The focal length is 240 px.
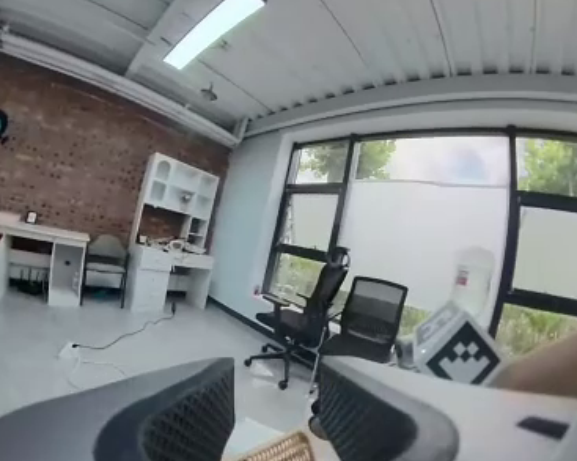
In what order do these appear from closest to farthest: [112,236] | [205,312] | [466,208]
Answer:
[466,208], [112,236], [205,312]

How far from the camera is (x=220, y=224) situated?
3.484 metres

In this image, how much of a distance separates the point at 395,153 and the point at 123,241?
132.56 inches

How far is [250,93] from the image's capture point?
2.709 metres

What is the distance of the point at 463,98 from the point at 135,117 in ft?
11.687

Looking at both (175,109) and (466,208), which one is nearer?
(466,208)

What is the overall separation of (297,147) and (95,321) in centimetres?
314.1

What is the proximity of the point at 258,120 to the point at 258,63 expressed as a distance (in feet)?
3.680

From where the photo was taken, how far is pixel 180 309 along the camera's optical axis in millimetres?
2704

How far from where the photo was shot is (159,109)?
2.635 meters

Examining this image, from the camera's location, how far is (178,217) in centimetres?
309.7

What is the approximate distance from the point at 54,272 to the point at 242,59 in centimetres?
296.0

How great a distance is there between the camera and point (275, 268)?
10.315 ft

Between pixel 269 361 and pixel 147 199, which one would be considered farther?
pixel 147 199

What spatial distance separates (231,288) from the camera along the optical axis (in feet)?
10.149

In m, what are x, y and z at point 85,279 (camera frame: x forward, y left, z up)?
(2.083, 2.224, -0.515)

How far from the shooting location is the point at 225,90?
8.881ft

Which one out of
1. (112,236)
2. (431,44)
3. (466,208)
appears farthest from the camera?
(112,236)

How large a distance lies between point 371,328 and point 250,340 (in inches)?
50.75

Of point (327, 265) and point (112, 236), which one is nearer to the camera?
point (327, 265)

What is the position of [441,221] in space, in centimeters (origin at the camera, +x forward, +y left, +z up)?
(205.9, -144.2, 10.1)

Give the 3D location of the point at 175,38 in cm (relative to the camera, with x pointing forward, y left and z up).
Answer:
(184.4, 107.3, 189.7)

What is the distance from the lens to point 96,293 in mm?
2267
